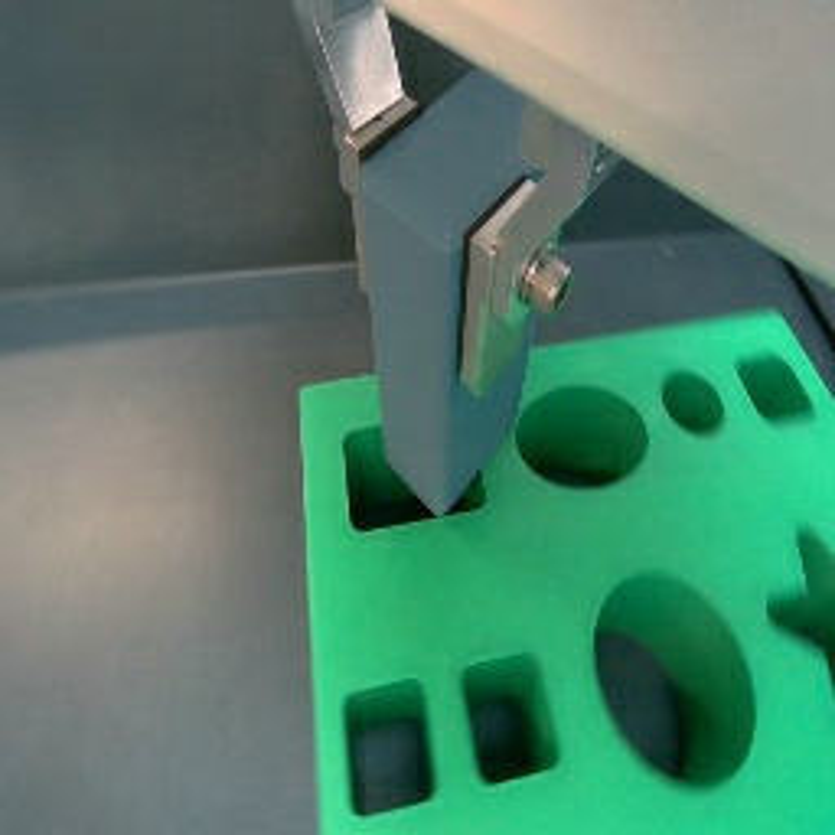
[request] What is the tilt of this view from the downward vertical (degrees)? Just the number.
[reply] 35
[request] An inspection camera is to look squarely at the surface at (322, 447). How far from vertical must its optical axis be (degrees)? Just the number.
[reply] 1
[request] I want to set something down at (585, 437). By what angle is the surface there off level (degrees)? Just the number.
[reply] 86
